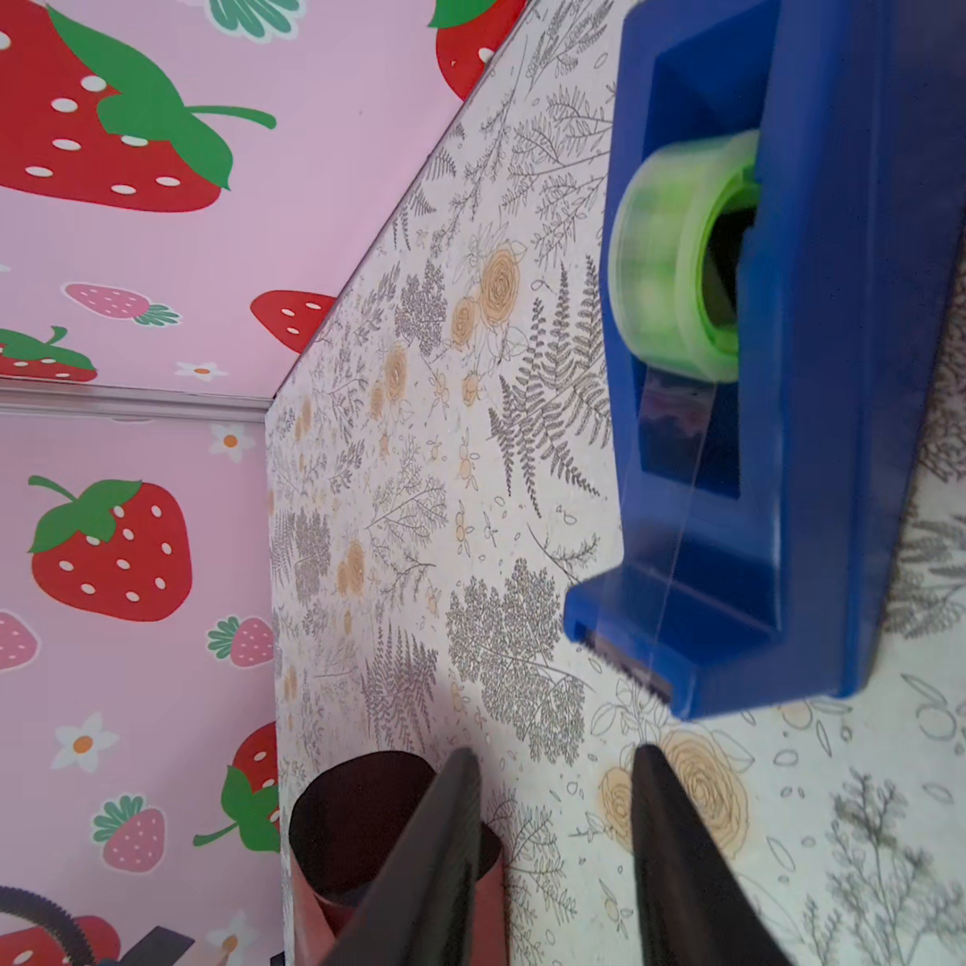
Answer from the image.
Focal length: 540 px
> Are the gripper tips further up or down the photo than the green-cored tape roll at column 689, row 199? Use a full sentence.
In the photo, the gripper tips appear further down.
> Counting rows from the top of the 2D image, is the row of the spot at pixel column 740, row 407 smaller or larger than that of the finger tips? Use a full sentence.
The row number is smaller for the spot at pixel column 740, row 407.
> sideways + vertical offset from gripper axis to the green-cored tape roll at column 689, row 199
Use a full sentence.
The in-plane displacement between the gripper axis and the green-cored tape roll amounts to 0.026 metres right and 0.085 metres up.
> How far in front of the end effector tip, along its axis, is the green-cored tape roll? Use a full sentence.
The axial distance from the jaws to the green-cored tape roll is 0.046 metres.
